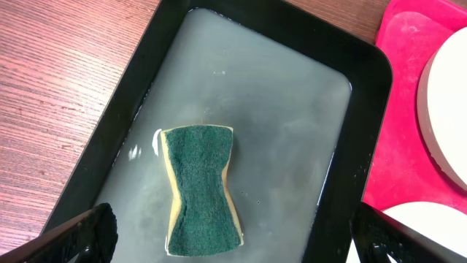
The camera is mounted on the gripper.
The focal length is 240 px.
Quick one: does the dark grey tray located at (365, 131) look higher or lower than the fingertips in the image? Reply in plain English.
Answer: The dark grey tray located at (365, 131) is higher in the image.
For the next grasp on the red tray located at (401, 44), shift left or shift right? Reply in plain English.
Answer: From what I can see, right.
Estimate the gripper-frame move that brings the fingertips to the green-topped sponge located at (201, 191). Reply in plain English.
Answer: Move the gripper 2.2 cm left, 3.7 cm down and 5.8 cm forward.
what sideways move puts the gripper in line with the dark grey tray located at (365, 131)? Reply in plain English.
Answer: 10.8 cm right, more or less.
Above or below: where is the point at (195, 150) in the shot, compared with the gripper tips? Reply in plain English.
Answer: The point at (195, 150) appears above the gripper tips in the shot.
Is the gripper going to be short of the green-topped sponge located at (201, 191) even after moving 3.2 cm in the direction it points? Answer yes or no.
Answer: yes
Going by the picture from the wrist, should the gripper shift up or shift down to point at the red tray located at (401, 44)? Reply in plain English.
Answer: Looks like up.
